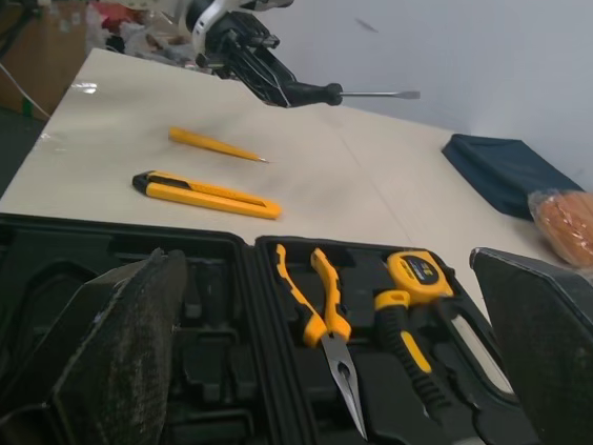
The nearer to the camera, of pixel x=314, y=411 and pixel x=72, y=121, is pixel x=314, y=411.
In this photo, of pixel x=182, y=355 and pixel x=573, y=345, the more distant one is pixel x=182, y=355.
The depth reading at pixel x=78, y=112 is 47.7 cm.
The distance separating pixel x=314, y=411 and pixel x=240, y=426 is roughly 4.3 cm.
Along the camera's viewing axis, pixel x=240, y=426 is 22.4 cm out.
